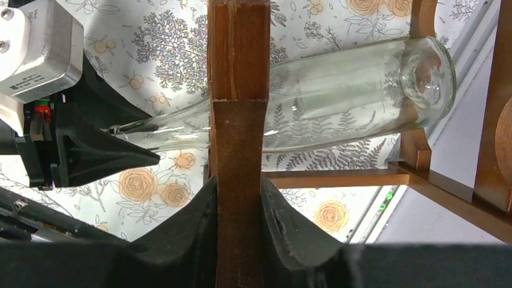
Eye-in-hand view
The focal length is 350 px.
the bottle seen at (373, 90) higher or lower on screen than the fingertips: Higher.
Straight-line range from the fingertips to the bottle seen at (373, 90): 0.216 m.
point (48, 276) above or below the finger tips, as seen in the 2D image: Below.
